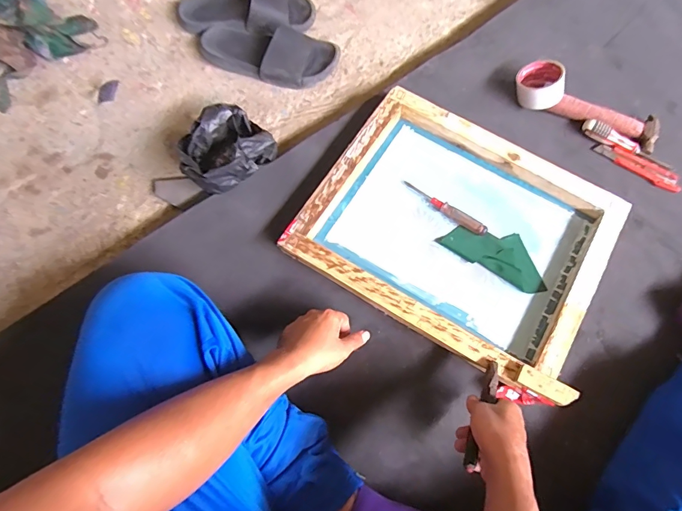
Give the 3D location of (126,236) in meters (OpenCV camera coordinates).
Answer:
(-0.378, -0.035, 0.777)

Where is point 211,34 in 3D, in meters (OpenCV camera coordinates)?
(-0.256, -0.443, 0.854)

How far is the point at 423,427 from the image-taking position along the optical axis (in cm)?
61.2

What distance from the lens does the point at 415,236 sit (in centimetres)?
70.1

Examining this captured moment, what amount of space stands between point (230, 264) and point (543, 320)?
1.680 feet

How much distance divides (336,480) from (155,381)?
0.260 metres

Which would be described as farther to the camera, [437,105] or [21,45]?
[21,45]

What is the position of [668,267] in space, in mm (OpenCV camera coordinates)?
(551, 20, 637)

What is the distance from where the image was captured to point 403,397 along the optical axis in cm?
63.4

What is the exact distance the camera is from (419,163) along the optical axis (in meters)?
0.736

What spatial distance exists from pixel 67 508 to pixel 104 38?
2.953ft

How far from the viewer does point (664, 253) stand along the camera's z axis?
644mm

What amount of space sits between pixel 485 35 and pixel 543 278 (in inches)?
19.95

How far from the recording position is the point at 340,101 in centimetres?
83.9

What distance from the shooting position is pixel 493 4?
866 millimetres

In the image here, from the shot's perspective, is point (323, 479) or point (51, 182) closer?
point (323, 479)

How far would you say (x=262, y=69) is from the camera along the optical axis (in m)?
0.828

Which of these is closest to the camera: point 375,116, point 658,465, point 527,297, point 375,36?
point 658,465

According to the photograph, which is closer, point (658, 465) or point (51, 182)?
point (658, 465)

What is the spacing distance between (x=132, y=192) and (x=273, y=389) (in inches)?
19.80

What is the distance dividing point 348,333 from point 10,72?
2.775ft

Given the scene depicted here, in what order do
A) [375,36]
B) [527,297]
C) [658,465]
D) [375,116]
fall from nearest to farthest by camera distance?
[658,465]
[527,297]
[375,116]
[375,36]

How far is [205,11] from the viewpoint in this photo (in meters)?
0.893
